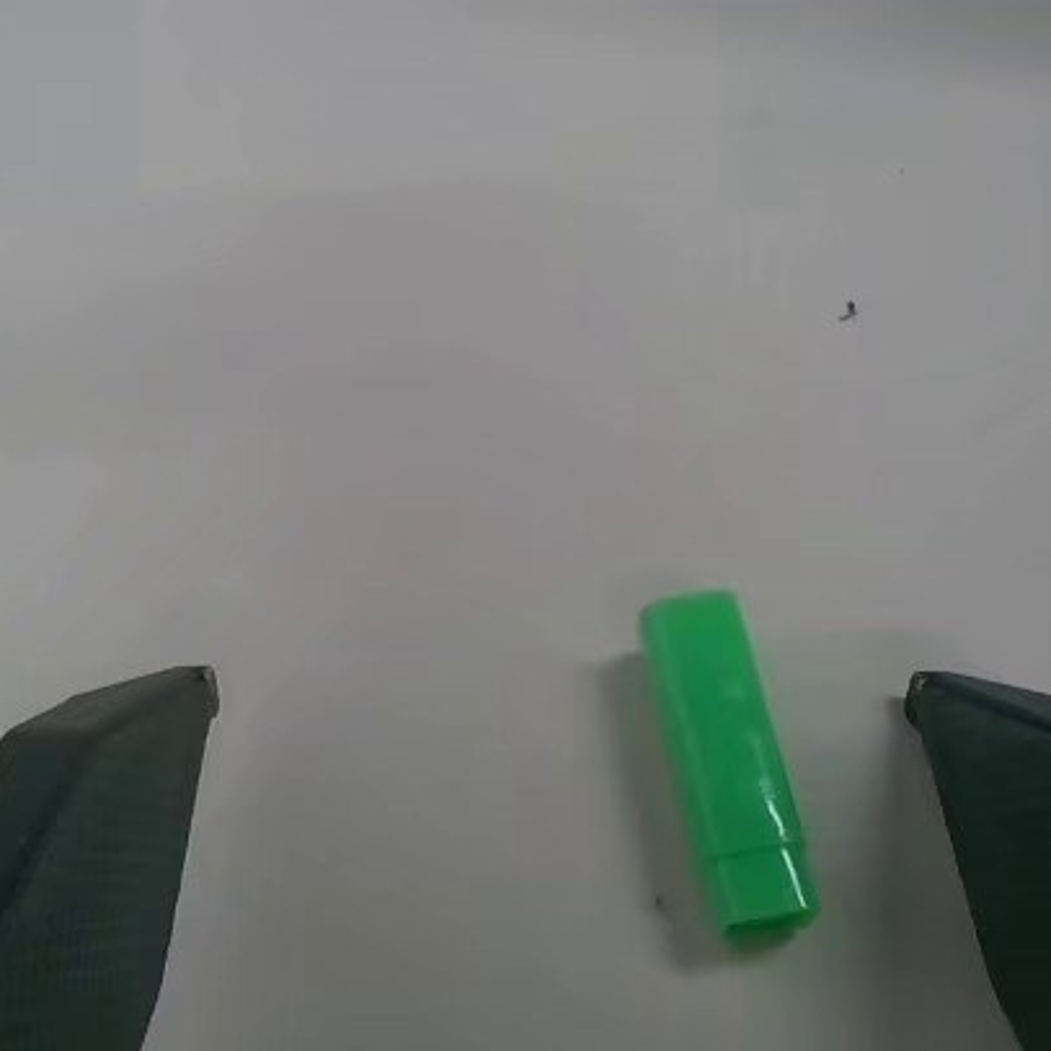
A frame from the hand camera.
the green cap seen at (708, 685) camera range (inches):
3.8
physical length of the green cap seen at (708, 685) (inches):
1.3
